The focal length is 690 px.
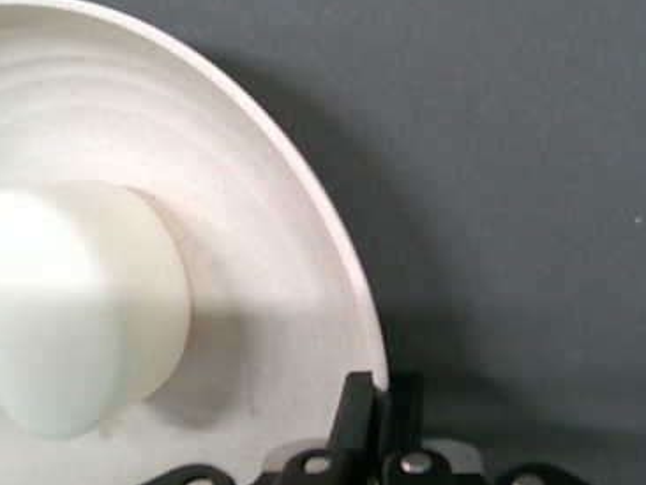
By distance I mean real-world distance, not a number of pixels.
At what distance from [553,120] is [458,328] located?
58 millimetres

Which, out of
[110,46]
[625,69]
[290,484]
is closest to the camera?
[290,484]

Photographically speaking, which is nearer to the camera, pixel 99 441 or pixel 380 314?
pixel 380 314

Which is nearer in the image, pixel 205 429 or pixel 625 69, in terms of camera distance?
pixel 625 69

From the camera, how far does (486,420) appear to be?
6.94 inches

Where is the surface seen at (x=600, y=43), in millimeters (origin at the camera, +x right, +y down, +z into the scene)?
(65, -47, 150)

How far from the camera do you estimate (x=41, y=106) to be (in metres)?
0.191

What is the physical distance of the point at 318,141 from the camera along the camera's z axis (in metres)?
0.180

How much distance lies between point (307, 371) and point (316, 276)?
26mm

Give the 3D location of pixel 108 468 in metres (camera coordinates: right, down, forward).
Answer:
(-0.061, 0.065, 0.212)

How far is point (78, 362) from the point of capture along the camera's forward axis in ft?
0.540

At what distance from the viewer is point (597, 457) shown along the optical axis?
0.168 metres

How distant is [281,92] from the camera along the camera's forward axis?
181mm

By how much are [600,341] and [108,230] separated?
0.399ft

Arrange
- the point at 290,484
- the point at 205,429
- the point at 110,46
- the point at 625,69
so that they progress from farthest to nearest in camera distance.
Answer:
the point at 205,429
the point at 110,46
the point at 625,69
the point at 290,484

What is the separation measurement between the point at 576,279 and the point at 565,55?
5.4 centimetres

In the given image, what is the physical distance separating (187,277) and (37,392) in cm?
4.4

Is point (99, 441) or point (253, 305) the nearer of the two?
point (253, 305)

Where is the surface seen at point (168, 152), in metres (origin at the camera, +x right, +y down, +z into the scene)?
(-0.040, -0.024, 0.183)

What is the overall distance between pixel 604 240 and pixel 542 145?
0.090ft

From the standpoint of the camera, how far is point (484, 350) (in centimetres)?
17.3

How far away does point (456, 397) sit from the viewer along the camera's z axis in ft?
0.584

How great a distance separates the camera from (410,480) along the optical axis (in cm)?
11.7
